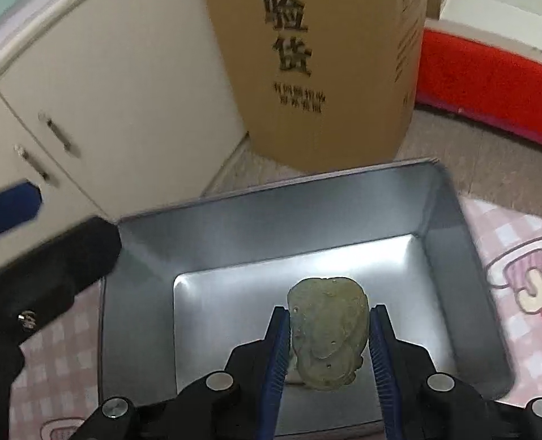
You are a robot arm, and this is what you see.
The spot at column 156, row 360 and the pale green carved jade pendant seen at column 329, row 336 are 9.1 cm apart.
Depth comparison of the grey metal tin seen at column 267, row 218 and the pale green carved jade pendant seen at column 329, row 336: the farther is the grey metal tin.
From where the picture was taken, the spot at column 372, row 119 is about 79.4 cm away.
